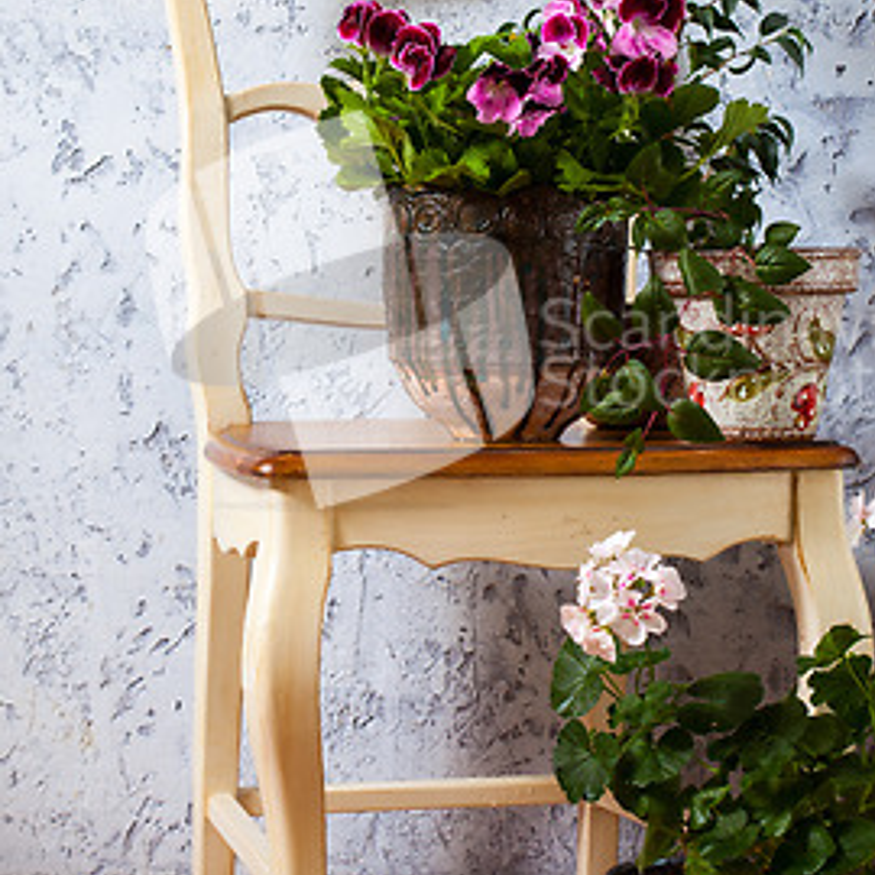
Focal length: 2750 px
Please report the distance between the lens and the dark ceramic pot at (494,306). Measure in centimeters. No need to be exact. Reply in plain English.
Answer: The camera sees the dark ceramic pot at (494,306) at a depth of 195cm.
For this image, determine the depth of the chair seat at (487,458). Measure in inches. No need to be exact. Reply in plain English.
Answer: The estimated depth of the chair seat at (487,458) from the camera is 76in.
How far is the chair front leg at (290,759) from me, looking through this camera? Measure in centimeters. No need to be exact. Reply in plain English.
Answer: The chair front leg at (290,759) lies at roughly 191cm from the camera.
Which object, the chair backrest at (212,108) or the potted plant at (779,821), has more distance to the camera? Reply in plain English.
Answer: Of the chair backrest at (212,108) and the potted plant at (779,821), the camera is farther from the chair backrest.
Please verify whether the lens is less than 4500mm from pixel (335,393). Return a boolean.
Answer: True
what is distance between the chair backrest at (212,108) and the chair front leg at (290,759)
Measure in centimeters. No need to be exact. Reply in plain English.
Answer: Between the chair backrest at (212,108) and the chair front leg at (290,759), the distance is 57cm.
